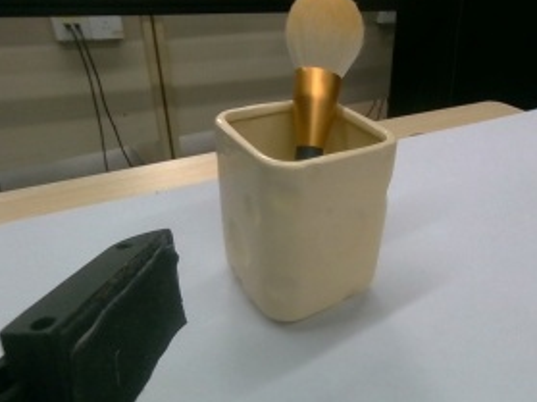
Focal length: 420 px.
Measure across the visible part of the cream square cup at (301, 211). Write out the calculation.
Actual size ~ 9.6 cm
Edge pixels: (222, 211), (385, 211)
Size in pixels = 385 - 222 = 163 px
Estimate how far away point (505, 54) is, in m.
1.287
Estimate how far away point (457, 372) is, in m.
0.231
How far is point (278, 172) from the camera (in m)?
0.190
